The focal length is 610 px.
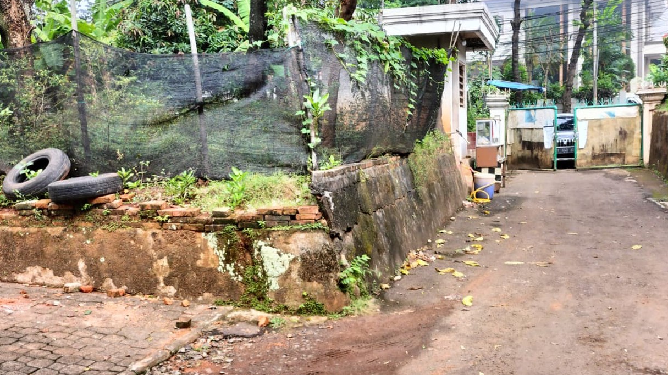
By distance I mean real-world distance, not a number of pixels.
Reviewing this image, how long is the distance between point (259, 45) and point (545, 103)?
29.2m

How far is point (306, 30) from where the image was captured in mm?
6142

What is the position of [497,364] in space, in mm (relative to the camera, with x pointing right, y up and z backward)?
(1226, -1332, -4522)

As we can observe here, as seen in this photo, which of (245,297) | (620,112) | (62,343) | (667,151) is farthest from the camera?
(620,112)

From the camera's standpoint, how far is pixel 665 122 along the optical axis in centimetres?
1639

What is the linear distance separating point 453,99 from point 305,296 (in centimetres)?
901

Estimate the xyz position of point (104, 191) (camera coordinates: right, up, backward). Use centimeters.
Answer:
(-227, -4, -610)

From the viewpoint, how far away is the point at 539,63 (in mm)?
42123

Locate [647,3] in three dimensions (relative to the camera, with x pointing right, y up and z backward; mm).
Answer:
(27235, 15976, -52137)

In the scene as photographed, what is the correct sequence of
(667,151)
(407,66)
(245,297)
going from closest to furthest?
1. (245,297)
2. (407,66)
3. (667,151)

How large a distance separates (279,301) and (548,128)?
16958mm

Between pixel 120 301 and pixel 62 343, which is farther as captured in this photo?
pixel 120 301

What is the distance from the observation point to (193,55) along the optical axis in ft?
20.4

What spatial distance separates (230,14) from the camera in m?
9.57

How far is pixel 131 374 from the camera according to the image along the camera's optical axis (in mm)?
4312

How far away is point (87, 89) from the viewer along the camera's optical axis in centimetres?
640

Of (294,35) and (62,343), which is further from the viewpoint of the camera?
(294,35)

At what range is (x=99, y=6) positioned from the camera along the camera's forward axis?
10.1m

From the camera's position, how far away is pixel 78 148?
6546mm

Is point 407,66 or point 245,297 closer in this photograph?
point 245,297

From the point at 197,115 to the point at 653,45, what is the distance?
2181 inches

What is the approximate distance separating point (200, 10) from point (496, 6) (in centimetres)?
5307

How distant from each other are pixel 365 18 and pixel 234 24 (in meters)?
2.45
